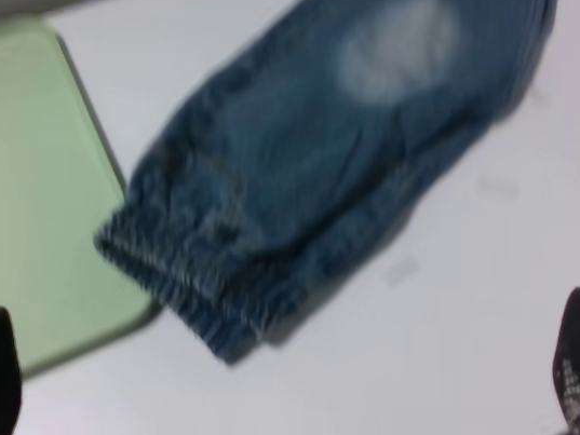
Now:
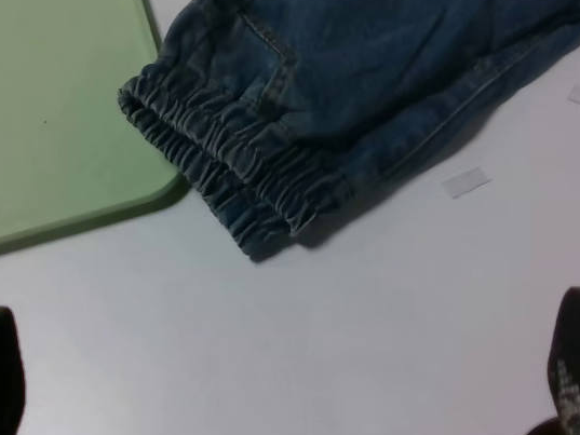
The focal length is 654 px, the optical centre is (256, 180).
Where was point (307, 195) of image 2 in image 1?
[266, 304]
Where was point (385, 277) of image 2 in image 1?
[342, 367]
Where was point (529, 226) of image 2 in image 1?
[457, 304]
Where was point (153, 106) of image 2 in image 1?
[125, 244]
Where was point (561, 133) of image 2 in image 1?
[473, 219]
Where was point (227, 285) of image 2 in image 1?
[207, 392]
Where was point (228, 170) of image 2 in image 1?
[196, 291]
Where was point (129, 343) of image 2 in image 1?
out of view
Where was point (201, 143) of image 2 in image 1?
[170, 270]
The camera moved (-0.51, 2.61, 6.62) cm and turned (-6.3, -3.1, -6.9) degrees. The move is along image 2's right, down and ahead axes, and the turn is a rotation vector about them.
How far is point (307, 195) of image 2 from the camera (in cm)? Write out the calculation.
In image 1: (266, 304)
Lens distortion: small
With the camera's turn undone = (266, 304) rotated by (6.3, 3.1, 6.9) degrees = (290, 233)
Parallax in y = 233 − 195 = 38 px
Pixels from centre = 233 − 180 = 53 px
Depth = (focal length × move down − pixels from centre × move ahead) ÷ parallax = (654 × 2.61 − 53 × 6.62) ÷ 38 = (1706.94 − 350.86) ÷ 38 = 1356.08 ÷ 38 = 35.7 cm
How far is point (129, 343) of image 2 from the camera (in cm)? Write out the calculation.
In image 1: out of view, so can't triangulate
Estimated depth ≈ 35.7 cm
